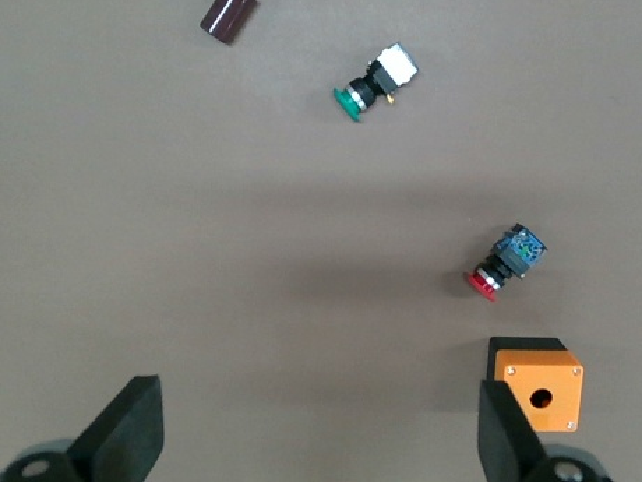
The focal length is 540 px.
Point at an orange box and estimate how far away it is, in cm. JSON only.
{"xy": [539, 384], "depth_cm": 52.7}
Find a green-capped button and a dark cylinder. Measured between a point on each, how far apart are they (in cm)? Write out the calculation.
Green-capped button: pixel (374, 85), depth ≈ 50.7 cm
Dark cylinder: pixel (229, 9), depth ≈ 49.3 cm
Difference in the image plane ≈ 14.9 cm
Depth difference = 50.7 - 49.3 = 1.4 cm
Distance = √(difference in the image plane² + depth difference²) = √(14.9² + 1.4²) = 15.0 cm
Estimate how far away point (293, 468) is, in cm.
60.7
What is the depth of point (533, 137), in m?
0.540
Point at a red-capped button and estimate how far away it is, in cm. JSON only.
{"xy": [503, 263], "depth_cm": 54.4}
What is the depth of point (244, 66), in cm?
52.4
